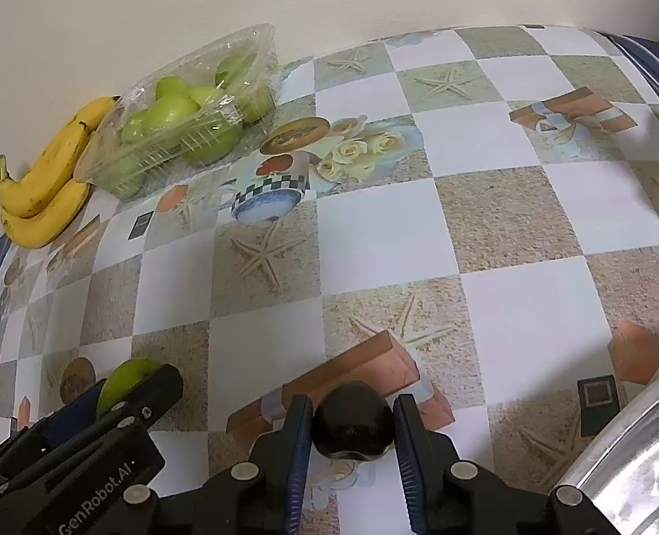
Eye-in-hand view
Input: i need the depth for the spot at pixel (644, 403)
(A) 14.4 centimeters
(B) 7.8 centimeters
(C) 4.2 centimeters
(D) 26.5 centimeters
Output: (B)
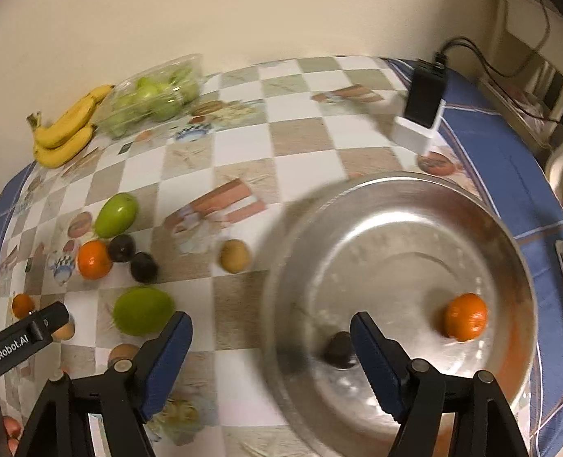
Input: i need the depth for the spot at pixel (398, 70)
(A) 15.7 centimeters
(B) 33.6 centimeters
(C) 72.1 centimeters
(D) 154.6 centimeters
Output: (B)
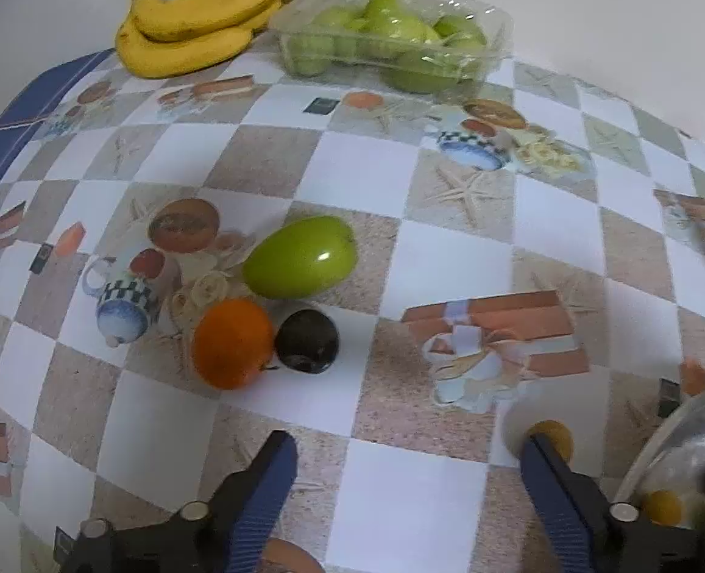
Input: i need the depth for the spot at pixel (252, 540)
(A) 16.1 centimeters
(B) 6.9 centimeters
(C) 10.5 centimeters
Output: (B)
